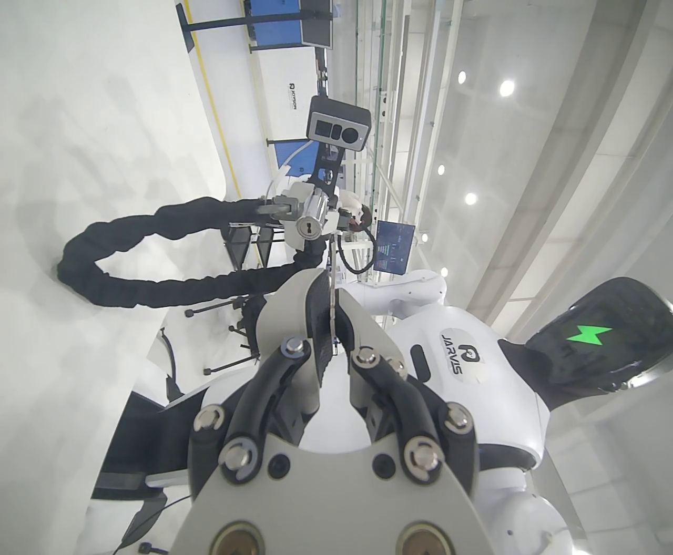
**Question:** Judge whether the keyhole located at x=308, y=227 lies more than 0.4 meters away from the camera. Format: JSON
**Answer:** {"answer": false}

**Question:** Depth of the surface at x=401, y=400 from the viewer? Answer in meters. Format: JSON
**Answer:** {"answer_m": 0.07}

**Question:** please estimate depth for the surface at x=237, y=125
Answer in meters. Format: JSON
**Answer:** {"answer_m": 3.20}

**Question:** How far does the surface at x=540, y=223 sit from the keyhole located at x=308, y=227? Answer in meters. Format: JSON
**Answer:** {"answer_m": 4.76}

